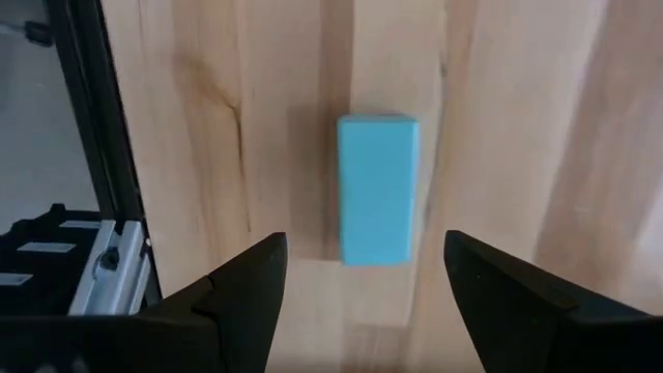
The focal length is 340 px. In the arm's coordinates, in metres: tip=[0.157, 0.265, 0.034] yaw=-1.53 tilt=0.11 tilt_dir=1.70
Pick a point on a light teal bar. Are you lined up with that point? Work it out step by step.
Light teal bar: pixel (378, 189)
Spot straight below the gripper: (371, 207)
Offset right in the image ≈ 0.002 m
Offset up in the image ≈ 0.008 m
Image right, in the arm's axes = (cos(yaw), sin(yaw)) = (cos(-1.53), sin(-1.53)) = (0.041, -0.999)
Image up, in the arm's axes = (-sin(yaw), cos(yaw)) = (0.999, 0.041)
Move = offset right · image right + offset up · image up = 0.002 · (0.041, -0.999) + 0.008 · (0.999, 0.041) = (0.008, -0.002) m
New position = tip + move = (0.157, 0.265) + (0.008, -0.002) = (0.165, 0.263) m
Distance to move = √(0.008² + (-0.002)²) = 0.008 m
Lined up (within 0.02 m)? 0.008 < 0.02, so yes
